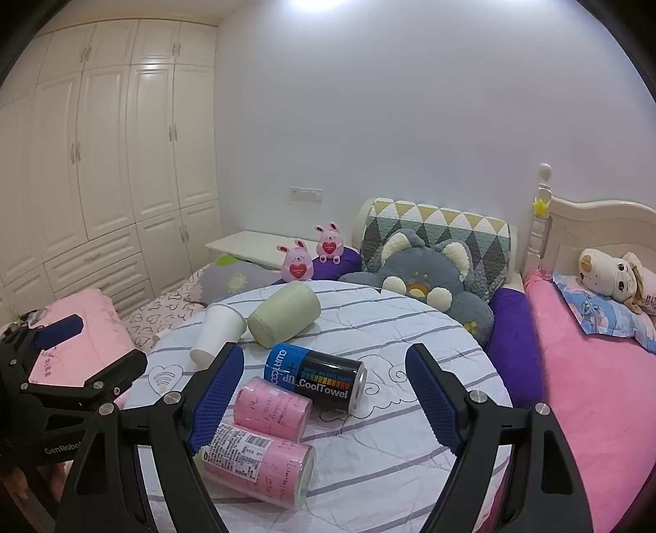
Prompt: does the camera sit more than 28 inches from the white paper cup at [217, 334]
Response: Nope.

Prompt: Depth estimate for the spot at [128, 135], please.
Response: Around 45.3 inches.

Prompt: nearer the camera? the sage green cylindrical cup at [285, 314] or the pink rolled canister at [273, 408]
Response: The pink rolled canister.

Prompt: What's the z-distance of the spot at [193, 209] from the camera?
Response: Around 71.6 inches.

